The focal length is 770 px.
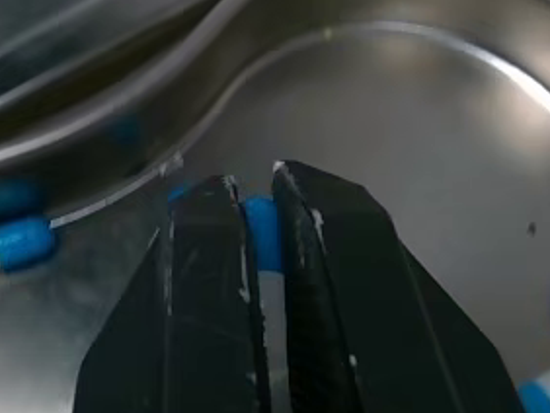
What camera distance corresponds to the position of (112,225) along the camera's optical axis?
0.474 ft

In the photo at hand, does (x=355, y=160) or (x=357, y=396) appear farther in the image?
(x=355, y=160)

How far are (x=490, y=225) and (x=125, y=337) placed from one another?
103 millimetres

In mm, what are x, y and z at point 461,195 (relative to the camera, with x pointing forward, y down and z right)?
(157, -2, 37)

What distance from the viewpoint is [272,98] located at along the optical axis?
0.16 metres

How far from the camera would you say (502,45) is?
0.531 feet

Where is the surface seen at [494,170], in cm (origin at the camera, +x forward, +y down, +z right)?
(15.9, -0.8, 4.4)

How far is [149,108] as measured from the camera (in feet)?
0.46

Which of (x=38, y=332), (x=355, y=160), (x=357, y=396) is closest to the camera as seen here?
(x=357, y=396)

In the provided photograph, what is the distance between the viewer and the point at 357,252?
0.08 metres

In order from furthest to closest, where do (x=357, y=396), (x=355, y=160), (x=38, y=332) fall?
(x=355, y=160) > (x=38, y=332) > (x=357, y=396)

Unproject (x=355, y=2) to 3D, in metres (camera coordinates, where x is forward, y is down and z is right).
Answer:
(0.162, -0.044, 0.017)

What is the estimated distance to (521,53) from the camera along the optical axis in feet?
0.53

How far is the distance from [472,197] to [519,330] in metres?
0.03

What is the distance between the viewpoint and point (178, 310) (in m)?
0.07

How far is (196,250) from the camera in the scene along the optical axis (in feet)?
0.25

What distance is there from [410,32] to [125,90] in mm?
65

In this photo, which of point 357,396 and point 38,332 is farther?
point 38,332

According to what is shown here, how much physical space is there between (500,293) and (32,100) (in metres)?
0.09

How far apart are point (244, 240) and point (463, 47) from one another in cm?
10.2

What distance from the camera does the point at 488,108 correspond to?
0.16 m
